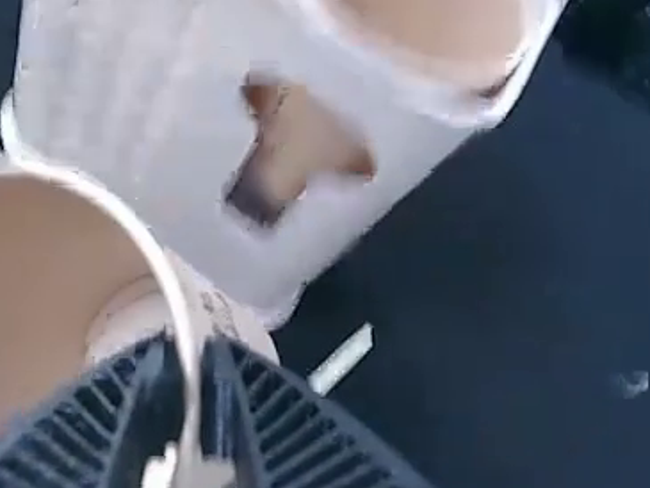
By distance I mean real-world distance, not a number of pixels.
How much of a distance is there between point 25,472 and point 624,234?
1.272 feet

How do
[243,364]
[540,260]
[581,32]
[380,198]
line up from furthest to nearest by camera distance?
[581,32]
[540,260]
[380,198]
[243,364]

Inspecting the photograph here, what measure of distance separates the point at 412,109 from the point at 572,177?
24.8cm

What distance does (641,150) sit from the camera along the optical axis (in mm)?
464

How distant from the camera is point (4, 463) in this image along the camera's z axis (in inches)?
3.74

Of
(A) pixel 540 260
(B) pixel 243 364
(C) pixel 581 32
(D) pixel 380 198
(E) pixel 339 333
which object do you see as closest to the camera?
(B) pixel 243 364

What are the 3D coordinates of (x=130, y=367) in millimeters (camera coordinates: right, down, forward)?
(-29, 18, 118)

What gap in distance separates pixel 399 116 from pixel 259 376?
4.18 inches

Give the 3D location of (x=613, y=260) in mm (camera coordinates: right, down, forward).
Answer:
(143, 8, 422)

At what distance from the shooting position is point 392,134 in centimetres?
21.9

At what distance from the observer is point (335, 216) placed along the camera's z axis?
10.18 inches

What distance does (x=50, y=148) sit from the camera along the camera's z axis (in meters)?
0.30

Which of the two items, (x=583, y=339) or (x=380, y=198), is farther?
(x=583, y=339)

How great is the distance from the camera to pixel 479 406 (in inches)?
13.96

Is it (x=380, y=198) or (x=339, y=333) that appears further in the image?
(x=339, y=333)

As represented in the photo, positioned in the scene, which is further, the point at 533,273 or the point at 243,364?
the point at 533,273

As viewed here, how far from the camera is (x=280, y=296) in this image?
1.038 feet

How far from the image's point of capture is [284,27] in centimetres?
20.5

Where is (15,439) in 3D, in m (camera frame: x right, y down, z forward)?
(-0.039, 0.024, 0.098)

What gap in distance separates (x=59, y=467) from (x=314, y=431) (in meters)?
0.03

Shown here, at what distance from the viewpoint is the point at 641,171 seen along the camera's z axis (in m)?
0.46

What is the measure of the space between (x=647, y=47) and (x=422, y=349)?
0.76 m
